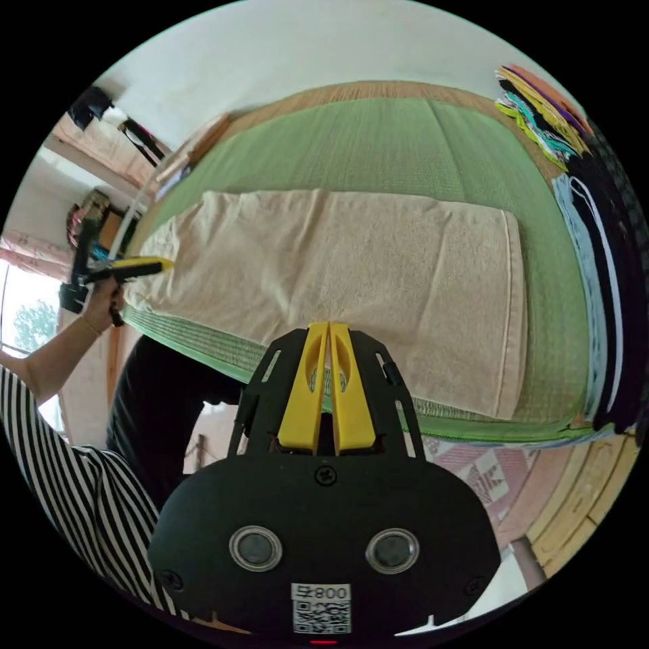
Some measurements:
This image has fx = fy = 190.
Q1. Along the optical axis, what's the offset from pixel (426, 403) to pixel (421, 235)? Give it in mm.
A1. approx. 33 millimetres

Q2. How far does pixel (323, 238) lie from the point of view of this shot? Give it in mm.
A2. approx. 291 millimetres

Q3. What is the depth value of pixel (247, 173)? Give it in mm.
A3. approx. 415 millimetres

Q4. pixel (296, 173) vs pixel (237, 341), which is further away
A4. pixel (296, 173)

Q5. How far from the camera would you say pixel (460, 184) is? Give it in mm.
A5. approx. 243 millimetres

